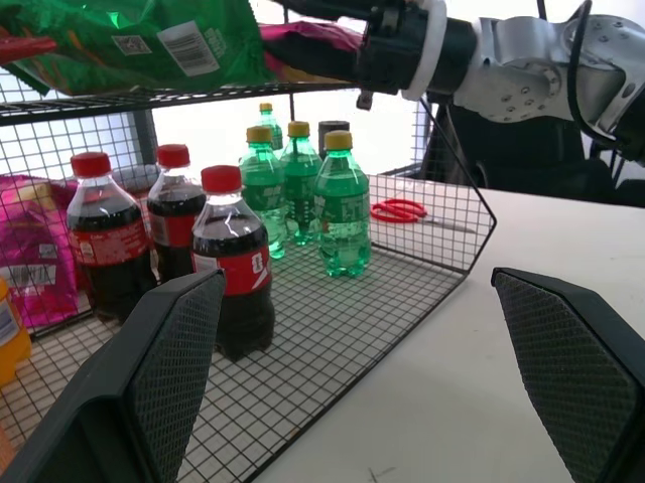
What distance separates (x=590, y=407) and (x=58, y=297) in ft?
1.44

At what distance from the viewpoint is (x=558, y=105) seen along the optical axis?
0.872ft

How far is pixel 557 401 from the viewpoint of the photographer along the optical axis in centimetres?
7.7

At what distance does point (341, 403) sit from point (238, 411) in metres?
0.07

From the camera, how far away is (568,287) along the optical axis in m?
0.08

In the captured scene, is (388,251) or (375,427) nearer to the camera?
(375,427)

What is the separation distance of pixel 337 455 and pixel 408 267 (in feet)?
0.90

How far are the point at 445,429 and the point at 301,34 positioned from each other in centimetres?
27.9

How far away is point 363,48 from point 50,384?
33.7cm

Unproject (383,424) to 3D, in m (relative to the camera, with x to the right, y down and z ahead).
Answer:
(0.040, 0.122, 0.264)

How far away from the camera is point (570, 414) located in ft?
0.24

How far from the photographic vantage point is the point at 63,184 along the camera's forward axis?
0.46 m

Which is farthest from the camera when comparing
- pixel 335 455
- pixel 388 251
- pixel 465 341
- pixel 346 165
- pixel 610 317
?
pixel 388 251

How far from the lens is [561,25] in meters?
0.26

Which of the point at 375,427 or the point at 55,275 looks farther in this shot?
the point at 55,275

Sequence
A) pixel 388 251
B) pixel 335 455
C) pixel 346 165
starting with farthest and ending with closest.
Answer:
pixel 388 251
pixel 346 165
pixel 335 455

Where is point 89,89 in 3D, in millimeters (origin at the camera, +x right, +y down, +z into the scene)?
(-165, -109, 276)

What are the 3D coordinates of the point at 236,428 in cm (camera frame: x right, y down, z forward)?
(-5.8, 12.4, 26.3)

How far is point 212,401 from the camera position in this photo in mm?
284

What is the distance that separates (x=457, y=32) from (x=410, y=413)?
25.5 centimetres

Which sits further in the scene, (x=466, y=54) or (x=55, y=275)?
(x=55, y=275)

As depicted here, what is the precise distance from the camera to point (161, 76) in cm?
23.5

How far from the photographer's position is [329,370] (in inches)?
12.28
